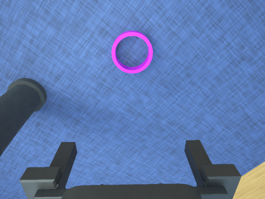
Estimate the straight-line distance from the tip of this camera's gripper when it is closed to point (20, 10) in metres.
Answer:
0.394

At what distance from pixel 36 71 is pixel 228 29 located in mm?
457

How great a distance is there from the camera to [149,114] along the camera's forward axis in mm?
508

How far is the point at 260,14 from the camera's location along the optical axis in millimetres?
394

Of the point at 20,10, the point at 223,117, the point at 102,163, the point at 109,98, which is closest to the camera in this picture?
the point at 20,10

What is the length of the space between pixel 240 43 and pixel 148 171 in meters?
0.463

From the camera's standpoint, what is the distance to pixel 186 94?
48.1 cm

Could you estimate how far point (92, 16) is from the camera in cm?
39.0

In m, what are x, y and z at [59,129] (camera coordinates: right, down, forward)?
(-0.211, 0.086, 0.526)

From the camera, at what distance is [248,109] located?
50.6 centimetres

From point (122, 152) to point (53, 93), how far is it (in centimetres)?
26.8

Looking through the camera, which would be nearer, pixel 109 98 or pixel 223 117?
pixel 109 98

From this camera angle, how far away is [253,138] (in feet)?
1.819

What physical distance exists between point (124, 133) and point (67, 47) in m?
0.279

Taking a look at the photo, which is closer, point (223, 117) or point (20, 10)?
point (20, 10)

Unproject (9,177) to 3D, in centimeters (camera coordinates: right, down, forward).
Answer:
(-41.3, 26.2, 61.4)

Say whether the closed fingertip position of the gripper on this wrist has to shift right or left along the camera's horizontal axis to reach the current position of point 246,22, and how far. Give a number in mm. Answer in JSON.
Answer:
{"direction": "right", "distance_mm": 251}

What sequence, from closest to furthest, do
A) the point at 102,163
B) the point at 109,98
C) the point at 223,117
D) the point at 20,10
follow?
1. the point at 20,10
2. the point at 109,98
3. the point at 223,117
4. the point at 102,163

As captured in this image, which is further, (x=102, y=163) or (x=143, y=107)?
(x=102, y=163)

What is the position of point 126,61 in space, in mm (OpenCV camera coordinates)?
(-14, -91, 436)

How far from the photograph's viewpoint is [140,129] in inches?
20.91

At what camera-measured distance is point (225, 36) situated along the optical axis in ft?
1.356

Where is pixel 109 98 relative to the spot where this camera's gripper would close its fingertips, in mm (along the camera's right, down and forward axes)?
(-58, -42, 327)

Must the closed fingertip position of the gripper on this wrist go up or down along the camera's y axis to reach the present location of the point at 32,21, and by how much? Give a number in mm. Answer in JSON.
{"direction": "up", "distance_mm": 205}

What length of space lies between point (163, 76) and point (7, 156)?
538 mm

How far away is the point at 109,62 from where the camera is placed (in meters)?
0.437

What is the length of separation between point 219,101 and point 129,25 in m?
0.306
